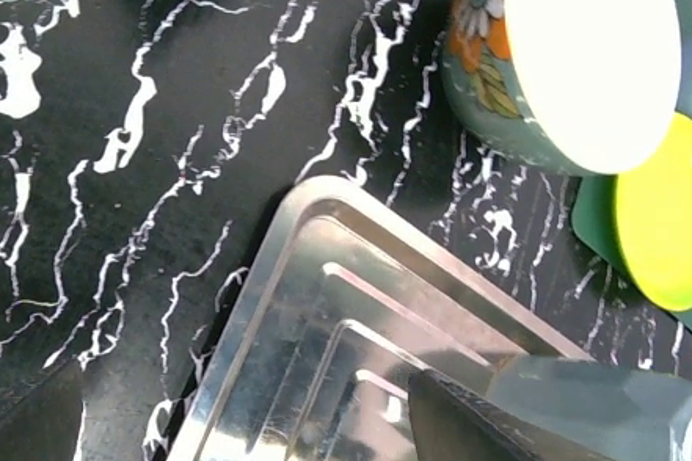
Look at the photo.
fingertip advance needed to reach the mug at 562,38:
9 inches
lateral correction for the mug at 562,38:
right 6 inches
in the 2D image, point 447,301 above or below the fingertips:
above
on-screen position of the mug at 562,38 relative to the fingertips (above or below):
above
